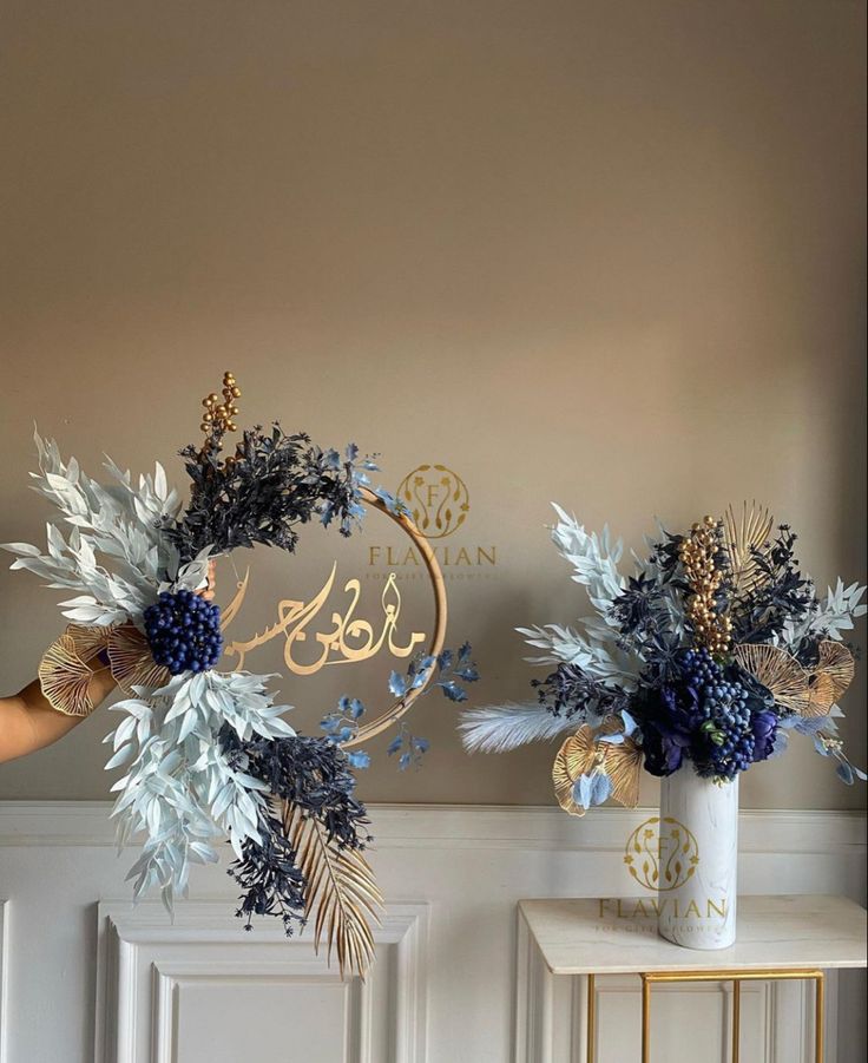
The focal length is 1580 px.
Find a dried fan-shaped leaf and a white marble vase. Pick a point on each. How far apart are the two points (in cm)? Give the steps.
Dried fan-shaped leaf: pixel (336, 892), depth ~ 193.0 cm
White marble vase: pixel (697, 861), depth ~ 201.0 cm
Difference across the image ~ 45.5 cm
Depth difference = 201.0 - 193.0 = 8.0 cm
Distance = sqrt(difference across the image**2 + depth difference**2) = sqrt(45.5**2 + 8.0**2) = 46.2 cm
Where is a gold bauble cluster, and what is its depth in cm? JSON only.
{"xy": [705, 586], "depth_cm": 199.3}
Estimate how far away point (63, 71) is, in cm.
222.3
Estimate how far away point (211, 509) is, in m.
1.92
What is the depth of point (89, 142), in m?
2.22
